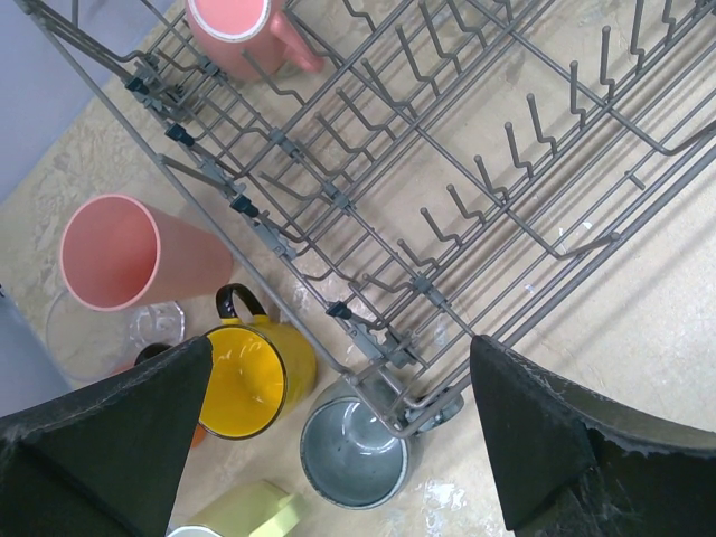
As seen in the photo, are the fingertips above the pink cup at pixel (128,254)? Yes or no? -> no
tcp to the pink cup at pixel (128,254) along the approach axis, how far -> 186 mm
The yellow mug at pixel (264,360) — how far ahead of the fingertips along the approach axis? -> 137 mm
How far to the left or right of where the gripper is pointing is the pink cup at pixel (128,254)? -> left: 196 mm
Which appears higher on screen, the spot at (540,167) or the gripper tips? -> the spot at (540,167)
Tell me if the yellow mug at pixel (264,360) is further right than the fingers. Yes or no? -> no
